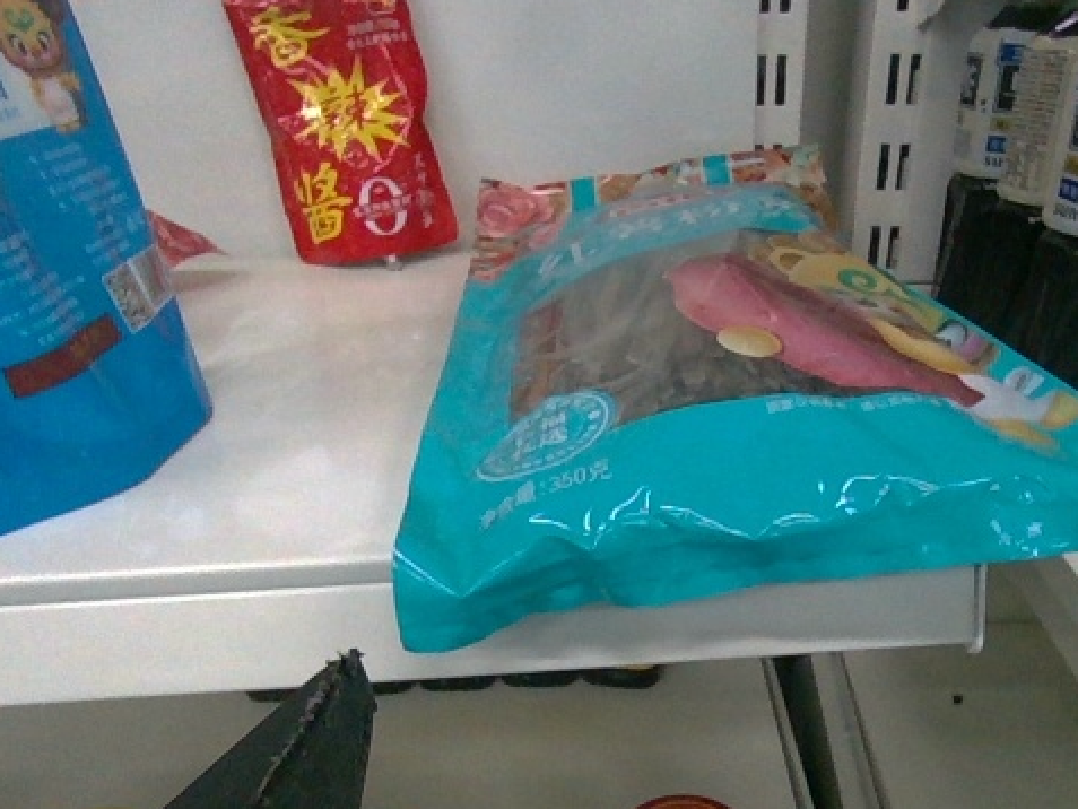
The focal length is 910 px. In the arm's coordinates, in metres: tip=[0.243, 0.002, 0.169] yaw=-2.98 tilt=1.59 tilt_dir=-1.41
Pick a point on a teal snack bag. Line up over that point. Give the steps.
Teal snack bag: pixel (694, 403)
Going straight down, the gripper lands: below the picture
Error right in the picture ≈ 0.003 m
Error up in the picture ≈ 0.159 m
Picture right, in the arm's axes = (cos(yaw), sin(yaw)) = (cos(-2.98), sin(-2.98)) = (-0.987, -0.161)
Picture up, in the arm's axes = (-sin(yaw), cos(yaw)) = (0.161, -0.987)
Move = error right · picture right + error up · picture up = 0.003 · (-0.987, -0.161) + 0.159 · (0.161, -0.987) = (0.023, -0.157) m
Goal = tip + move = (0.243, 0.002) + (0.023, -0.157) = (0.266, -0.155) m
Length of the move = √(0.023² + (-0.157)²) = 0.159 m
Lined up to begin with (within 0.02 m)? 0.159 ≥ 0.02, so no
